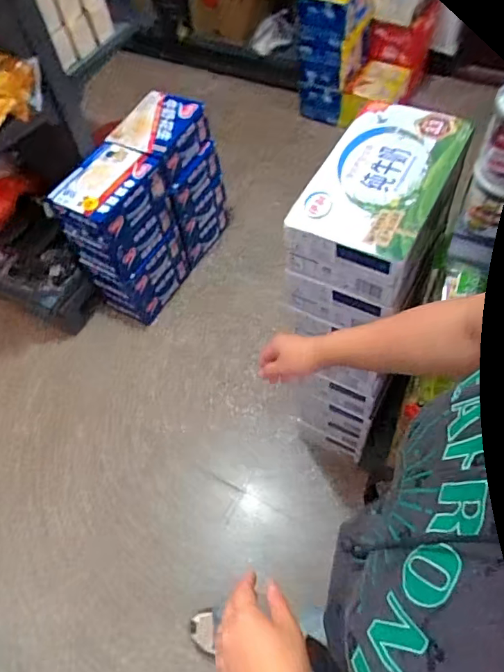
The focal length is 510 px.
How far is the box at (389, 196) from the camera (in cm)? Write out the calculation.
Opposite edges: (415, 107), (334, 287)
True size ≈ 34.0 cm
Size in the image = √((415 - 334)² + (287 - 107)²) = 197 px
Depth = focal length × true size / size in the image = 510 × 34.0 / 197 = 88.0 cm
